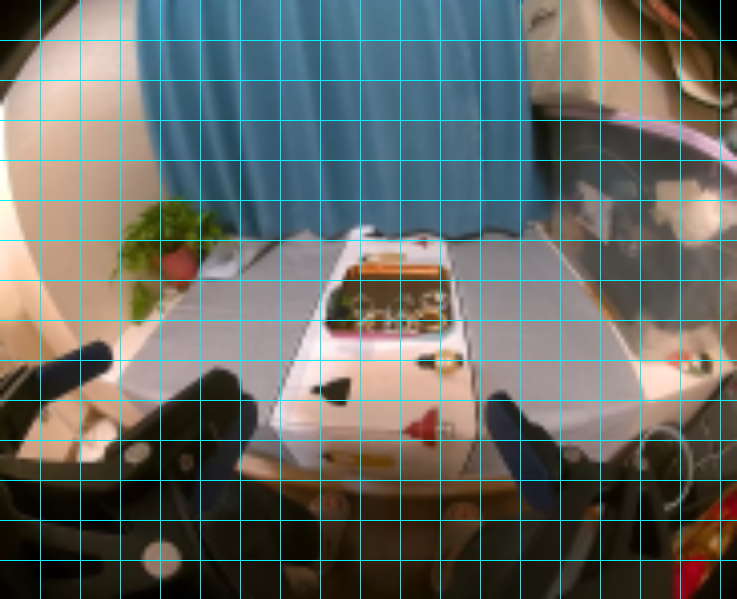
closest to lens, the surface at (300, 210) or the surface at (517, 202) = the surface at (517, 202)
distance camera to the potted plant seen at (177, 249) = 748 millimetres
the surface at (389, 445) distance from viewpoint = 390 millimetres
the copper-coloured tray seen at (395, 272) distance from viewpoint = 716 millimetres
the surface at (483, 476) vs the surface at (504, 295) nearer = the surface at (483, 476)
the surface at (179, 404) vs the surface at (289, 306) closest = the surface at (179, 404)
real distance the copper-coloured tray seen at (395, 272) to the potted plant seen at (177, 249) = 694 millimetres
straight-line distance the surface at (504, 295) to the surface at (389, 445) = 415 millimetres
